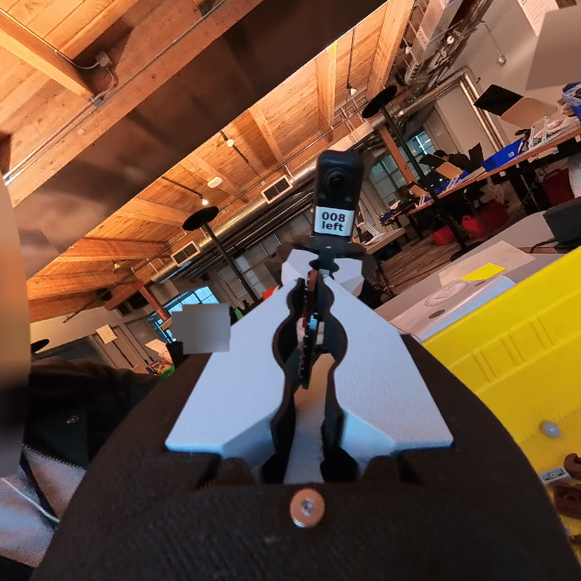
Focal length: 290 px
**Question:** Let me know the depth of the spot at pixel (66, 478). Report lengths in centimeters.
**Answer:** around 33cm

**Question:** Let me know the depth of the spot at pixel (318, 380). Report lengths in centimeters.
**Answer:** around 57cm

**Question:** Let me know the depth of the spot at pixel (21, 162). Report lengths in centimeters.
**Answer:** around 306cm

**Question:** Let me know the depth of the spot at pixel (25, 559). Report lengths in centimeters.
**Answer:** around 27cm

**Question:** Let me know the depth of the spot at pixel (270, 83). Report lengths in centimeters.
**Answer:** around 317cm

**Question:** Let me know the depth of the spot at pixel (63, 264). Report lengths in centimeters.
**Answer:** around 533cm

